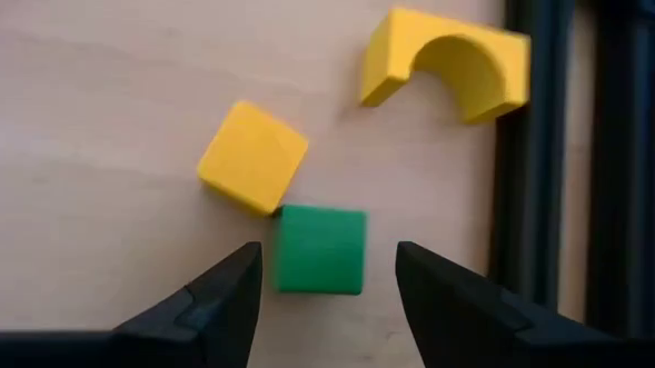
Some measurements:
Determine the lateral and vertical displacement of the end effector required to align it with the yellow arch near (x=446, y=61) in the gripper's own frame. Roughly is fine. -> Right: 6 cm / up: 6 cm.
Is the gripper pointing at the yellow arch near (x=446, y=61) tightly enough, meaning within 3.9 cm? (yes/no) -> No.
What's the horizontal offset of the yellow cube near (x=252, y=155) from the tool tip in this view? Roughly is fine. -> Left: 3 cm.
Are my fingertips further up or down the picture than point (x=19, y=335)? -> Up.
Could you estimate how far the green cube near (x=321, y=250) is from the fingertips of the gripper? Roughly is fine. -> 2 cm.
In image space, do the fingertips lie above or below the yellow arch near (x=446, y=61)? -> Below.
